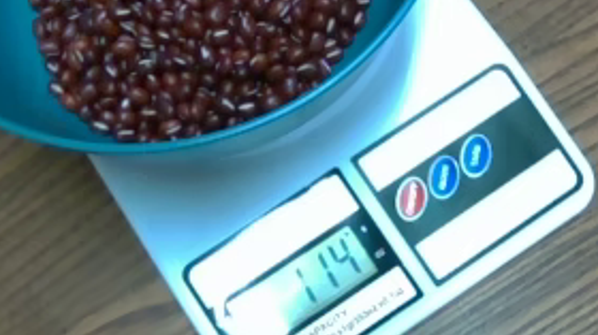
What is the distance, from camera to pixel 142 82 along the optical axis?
0.764 feet

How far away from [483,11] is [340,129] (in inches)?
3.38

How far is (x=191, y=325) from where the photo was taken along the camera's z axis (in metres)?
0.262

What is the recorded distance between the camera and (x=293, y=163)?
0.253 metres

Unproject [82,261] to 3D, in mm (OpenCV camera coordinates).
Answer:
(-85, 37, 272)

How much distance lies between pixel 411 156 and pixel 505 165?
0.035m

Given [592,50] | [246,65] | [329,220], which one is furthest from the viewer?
[592,50]

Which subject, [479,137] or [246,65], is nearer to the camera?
[246,65]

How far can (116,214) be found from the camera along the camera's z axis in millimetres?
277

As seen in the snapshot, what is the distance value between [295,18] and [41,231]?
0.132 m

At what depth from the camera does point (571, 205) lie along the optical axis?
24.9 cm

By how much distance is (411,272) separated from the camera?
0.806 feet

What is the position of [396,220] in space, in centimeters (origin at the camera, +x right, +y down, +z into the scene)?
(3.5, 1.9, 24.9)

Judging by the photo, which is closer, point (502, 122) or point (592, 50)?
point (502, 122)

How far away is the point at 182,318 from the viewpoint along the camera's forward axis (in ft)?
0.863

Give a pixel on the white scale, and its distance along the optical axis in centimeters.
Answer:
[481, 197], 25.0 centimeters

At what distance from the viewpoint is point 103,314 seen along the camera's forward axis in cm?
26.6

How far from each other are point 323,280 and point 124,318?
0.080 metres
